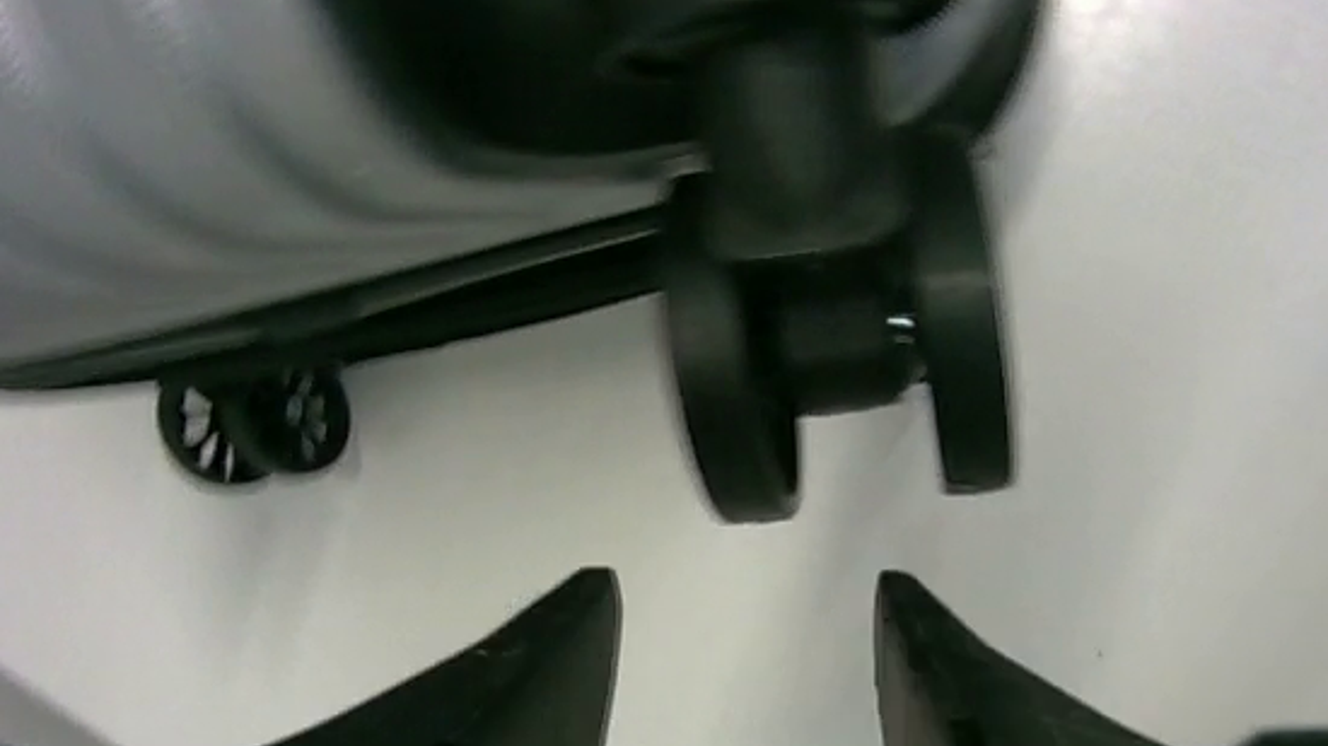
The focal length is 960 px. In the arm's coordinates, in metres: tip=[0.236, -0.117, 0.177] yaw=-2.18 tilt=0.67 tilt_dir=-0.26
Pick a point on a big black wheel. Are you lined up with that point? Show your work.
Big black wheel: at (737, 411)
Going straight down, the gripper lands at: (893, 387)
Error right in the image ≈ 0.005 m, ignoring height (the point only appears left of the landing spot because of the viewpoint)
Error up in the image ≈ 0.029 m, ignoring height (the point only appears below the landing spot because of the viewpoint)
Image right, in the arm's axes = (cos(yaw), sin(yaw)) = (cos(-2.18), sin(-2.18)) = (-0.572, -0.820)
Image up, in the arm's axes = (-sin(yaw), cos(yaw)) = (0.820, -0.572)
Move = error right · image right + error up · image up = 0.005 · (-0.572, -0.820) + 0.029 · (0.820, -0.572) = (0.021, -0.021) m
Goal = tip + move = (0.236, -0.117) + (0.021, -0.021) = (0.257, -0.138) m
Distance to move = √(0.021² + (-0.021)²) = 0.030 m
Lined up (within 0.02 m)? 0.030 ≥ 0.02, so no
